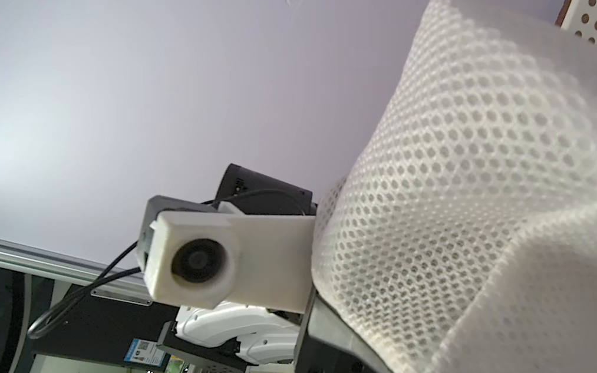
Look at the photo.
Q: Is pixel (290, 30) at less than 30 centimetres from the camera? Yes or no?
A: No.
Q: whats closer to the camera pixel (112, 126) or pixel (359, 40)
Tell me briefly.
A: Depth-wise, of pixel (112, 126) and pixel (359, 40), the nearer is pixel (359, 40).
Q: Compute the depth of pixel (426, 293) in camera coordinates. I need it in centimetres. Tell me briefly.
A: Pixel (426, 293) appears at a camera distance of 12.3 centimetres.
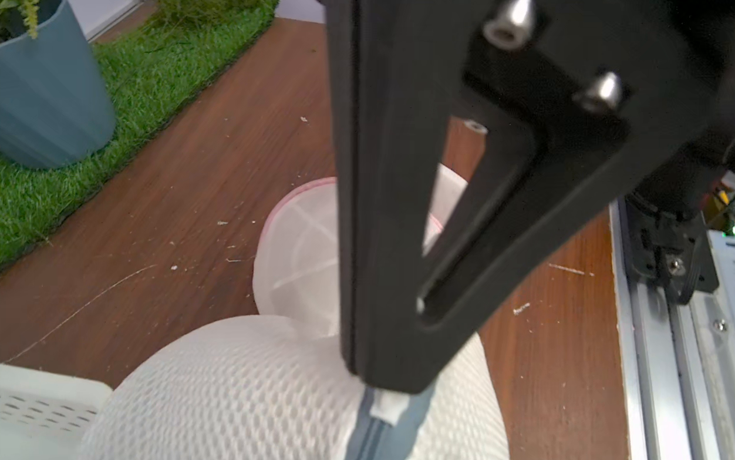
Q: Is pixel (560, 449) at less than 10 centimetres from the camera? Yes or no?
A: No.
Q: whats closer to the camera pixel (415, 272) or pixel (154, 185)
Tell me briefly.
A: Depth-wise, of pixel (415, 272) and pixel (154, 185), the nearer is pixel (415, 272).
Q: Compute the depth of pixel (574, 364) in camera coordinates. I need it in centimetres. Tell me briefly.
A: Pixel (574, 364) appears at a camera distance of 29.6 centimetres.
